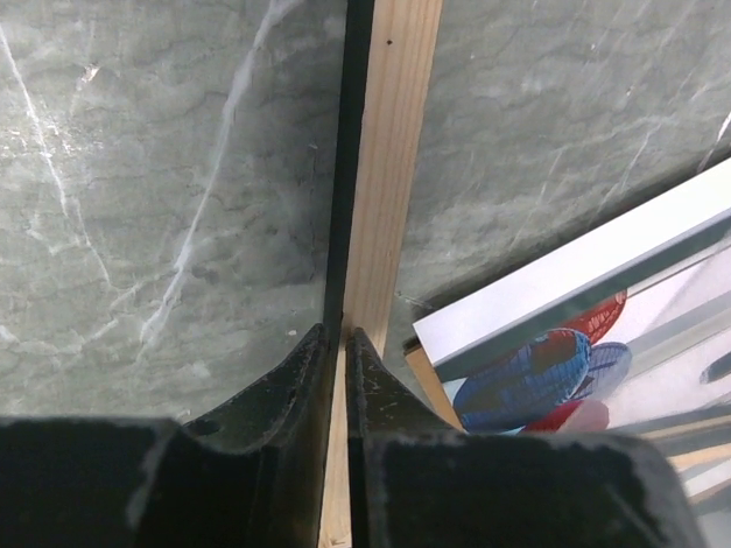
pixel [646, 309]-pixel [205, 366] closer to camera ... Pixel [205, 366]
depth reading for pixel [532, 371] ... 223 mm
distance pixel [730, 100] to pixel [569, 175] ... 62 mm
